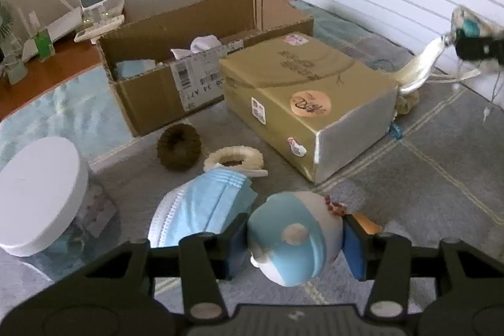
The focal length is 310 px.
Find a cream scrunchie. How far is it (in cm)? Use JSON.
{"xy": [234, 156], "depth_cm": 25.2}
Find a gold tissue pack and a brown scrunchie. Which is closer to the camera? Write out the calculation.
Gold tissue pack: pixel (308, 102), depth ~ 22.0 cm
Brown scrunchie: pixel (178, 147), depth ~ 26.2 cm
Compare the depths: 22.0 < 26.2
Closer: gold tissue pack
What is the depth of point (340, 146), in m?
0.230
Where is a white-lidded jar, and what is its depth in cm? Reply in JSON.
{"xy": [36, 197], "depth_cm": 14.7}
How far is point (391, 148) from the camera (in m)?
0.271
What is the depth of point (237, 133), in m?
0.283
